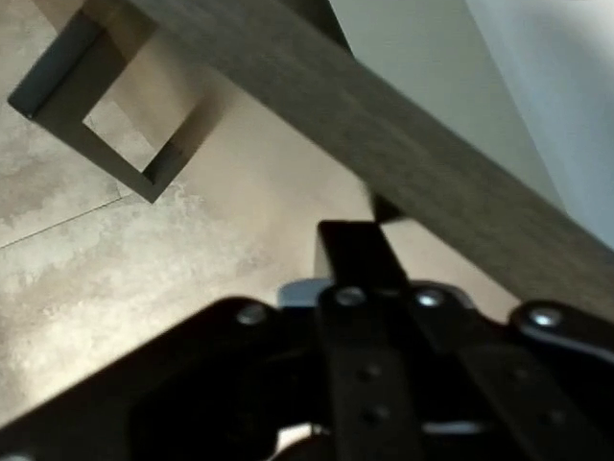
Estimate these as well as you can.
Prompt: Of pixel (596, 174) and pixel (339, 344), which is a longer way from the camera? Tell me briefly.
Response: Of pixel (596, 174) and pixel (339, 344), the one farther from the camera is pixel (596, 174).

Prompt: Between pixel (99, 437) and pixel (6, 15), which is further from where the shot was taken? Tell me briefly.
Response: As for pixel (6, 15) and pixel (99, 437), the farther away is pixel (6, 15).

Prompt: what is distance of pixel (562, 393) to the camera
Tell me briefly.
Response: The camera is separated from pixel (562, 393) by 10.0 centimetres.

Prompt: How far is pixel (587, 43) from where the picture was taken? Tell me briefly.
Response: Along the camera's viewing axis, pixel (587, 43) is 39.7 centimetres out.

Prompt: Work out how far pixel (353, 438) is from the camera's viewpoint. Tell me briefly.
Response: From the lens, pixel (353, 438) is about 8.6 centimetres away.

